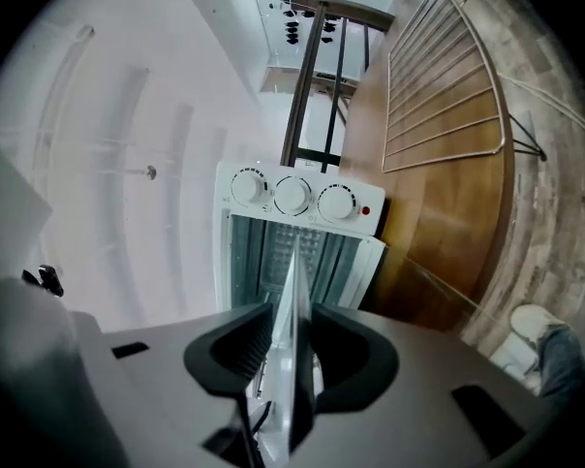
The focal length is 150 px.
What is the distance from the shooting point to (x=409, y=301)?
130 mm

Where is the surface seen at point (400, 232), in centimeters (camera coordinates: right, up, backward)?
(14.6, 0.2, -17.2)

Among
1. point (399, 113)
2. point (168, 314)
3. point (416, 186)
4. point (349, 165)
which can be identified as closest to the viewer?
point (416, 186)

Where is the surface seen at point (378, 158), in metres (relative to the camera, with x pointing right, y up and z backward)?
(0.177, 0.155, -0.256)

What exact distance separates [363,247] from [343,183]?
0.335 ft

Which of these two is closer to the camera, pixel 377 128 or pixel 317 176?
pixel 317 176

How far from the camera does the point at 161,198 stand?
2329 millimetres

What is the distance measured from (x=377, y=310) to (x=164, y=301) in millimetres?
4291

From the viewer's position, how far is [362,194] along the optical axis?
7.30 inches

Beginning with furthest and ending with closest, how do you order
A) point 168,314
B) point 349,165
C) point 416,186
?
point 168,314 → point 349,165 → point 416,186

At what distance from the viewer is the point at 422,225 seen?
0.133 metres

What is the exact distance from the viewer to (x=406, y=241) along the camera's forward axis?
6.20 inches

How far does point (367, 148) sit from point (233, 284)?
44.0 centimetres

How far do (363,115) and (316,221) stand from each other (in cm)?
41.4

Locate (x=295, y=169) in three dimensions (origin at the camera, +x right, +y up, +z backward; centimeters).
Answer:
(0.5, 8.6, -18.2)

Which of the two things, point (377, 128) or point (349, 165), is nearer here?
point (377, 128)

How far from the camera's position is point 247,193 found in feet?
0.593

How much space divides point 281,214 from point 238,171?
8.5 centimetres

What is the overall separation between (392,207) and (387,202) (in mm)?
19

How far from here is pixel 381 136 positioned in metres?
0.245

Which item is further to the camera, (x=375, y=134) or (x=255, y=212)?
(x=375, y=134)

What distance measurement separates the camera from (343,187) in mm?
185

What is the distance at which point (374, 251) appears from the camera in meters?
0.191
